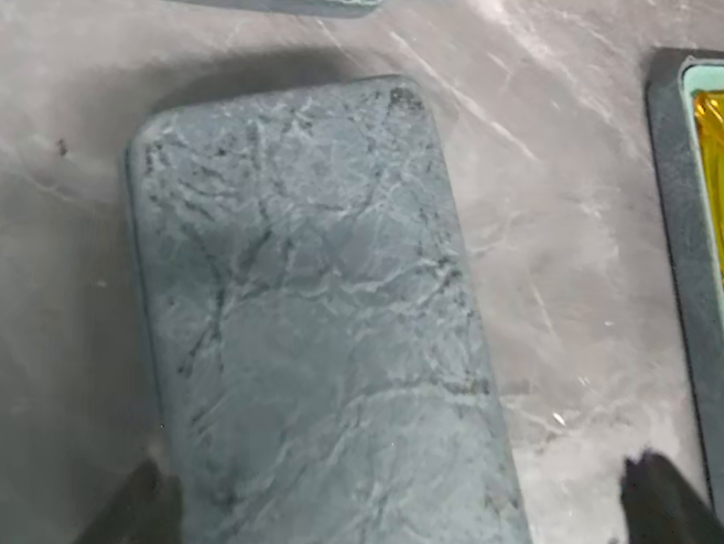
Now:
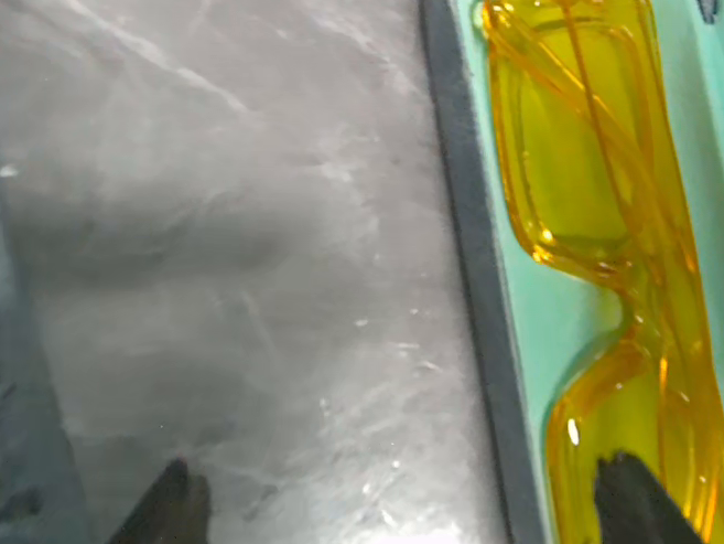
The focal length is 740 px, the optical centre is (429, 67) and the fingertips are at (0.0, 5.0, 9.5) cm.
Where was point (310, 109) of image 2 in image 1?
[574, 162]
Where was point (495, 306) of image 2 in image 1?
[711, 321]
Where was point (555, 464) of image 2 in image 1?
out of view
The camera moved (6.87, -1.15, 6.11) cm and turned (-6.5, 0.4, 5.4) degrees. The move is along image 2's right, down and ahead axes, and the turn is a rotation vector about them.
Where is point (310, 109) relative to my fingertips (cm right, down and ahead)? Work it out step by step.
In image 1: (574, 162)
Lens distortion: small
Without the rotation = (574, 162) rotated by (6.5, -0.4, -5.4) degrees = (572, 64)
Shift in x = 572 − 310 = 262 px
Pixels from centre = 572 − 429 = 143 px
Depth = (focal length × move right − pixels from centre × move ahead) / shift = (740 × 6.87 − 143 × 6.11) / 262 = (5083.8 − 873.73) / 262 = 4210.07 / 262 = 16.1 cm
Right of the camera = (x − centre x) × depth / focal length = (310 − 429) × 16.1 / 740 = -2.6 cm
Down from the camera = (y − centre y) × depth / focal length = (109 − 67) × 16.1 / 740 = 0.9 cm
Offset = (right, down, depth) − fingertips = (-2.6, 0.9, 16.1) − (0.0, 5.0, 9.5) = (-2.6, -4.1, 6.6) cm
Is that point where the fingertips would close? no
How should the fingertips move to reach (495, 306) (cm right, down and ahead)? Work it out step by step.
In image 1: (711, 321)
Lens distortion: small
Without the rotation = (711, 321) rotated by (6.5, -0.4, -5.4) degrees = (715, 204)
Shift in x = 715 − 495 = 220 px
Pixels from centre = 715 − 429 = 286 px
Depth = (focal length × move right − pixels from centre × move ahead) / shift = (740 × 6.87 − 286 × 6.11) / 220 = (5083.8 − 1747.46) / 220 = 3336.34 / 220 = 15.2 cm
Right of the camera ≈ 1.3 cm
Down from the camera ≈ 4.6 cm
Offset = (right, down, depth) − fingertips = (1.3, 4.6, 15.2) − (0.0, 5.0, 9.5) = (1.3, -0.4, 5.7) cm
Is that point where the fingertips would close? no
